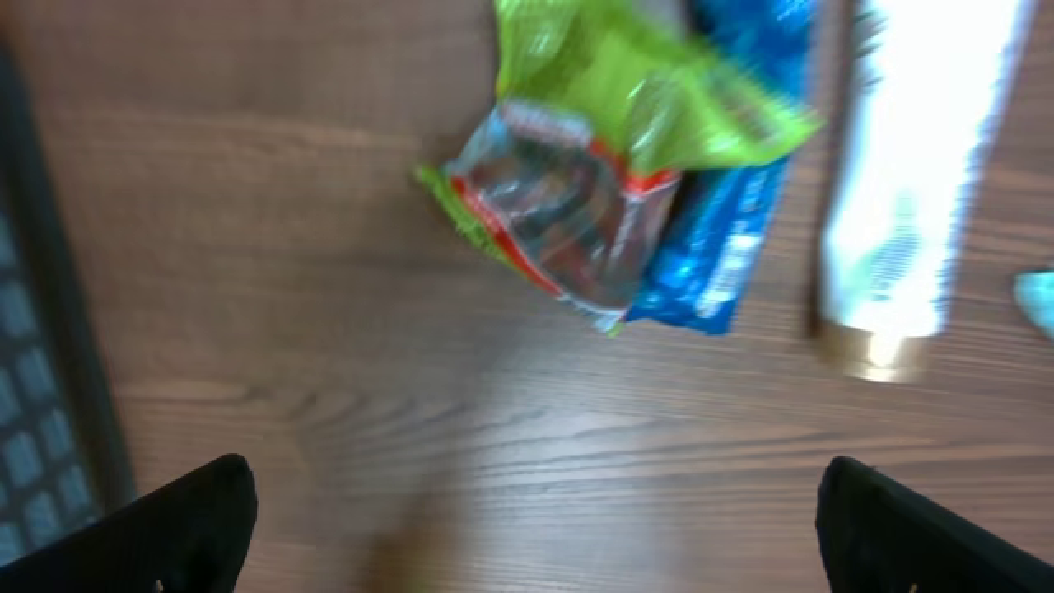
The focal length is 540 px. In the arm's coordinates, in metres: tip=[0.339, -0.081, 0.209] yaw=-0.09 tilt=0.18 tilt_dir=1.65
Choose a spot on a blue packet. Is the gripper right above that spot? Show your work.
Blue packet: pixel (697, 277)
Going straight down, the gripper lands at: (538, 269)
Error right in the picture ≈ 0.080 m
Error up in the picture ≈ -0.004 m
Picture right, in the arm's axes = (cos(yaw), sin(yaw)) = (cos(-0.09), sin(-0.09)) = (0.996, -0.090)
Picture up, in the arm's axes = (-sin(yaw), cos(yaw)) = (0.090, 0.996)
Move = error right × picture right + error up × picture up = 0.080 × (0.996, -0.090) + (-0.004) × (0.090, 0.996) = (0.079, -0.011) m
Target = tip + move = (0.339, -0.081) + (0.079, -0.011) = (0.418, -0.092) m
Distance to move = √(0.079² + (-0.011)²) = 0.080 m
Lined up (within 0.02 m)? 0.080 ≥ 0.02, so no
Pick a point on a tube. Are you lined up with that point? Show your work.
Tube: pixel (939, 46)
Going straight down, the gripper lands at: (538, 269)
Error right in the picture ≈ 0.178 m
Error up in the picture ≈ 0.104 m
Picture right, in the arm's axes = (cos(yaw), sin(yaw)) = (cos(-0.09), sin(-0.09)) = (0.996, -0.090)
Picture up, in the arm's axes = (-sin(yaw), cos(yaw)) = (0.090, 0.996)
Move = error right × picture right + error up × picture up = 0.178 × (0.996, -0.090) + 0.104 × (0.090, 0.996) = (0.187, 0.088) m
Target = tip + move = (0.339, -0.081) + (0.187, 0.088) = (0.526, 0.007) m
Distance to move = √(0.187² + 0.088²) = 0.207 m
Lined up (within 0.02 m)? 0.207 ≥ 0.02, so no
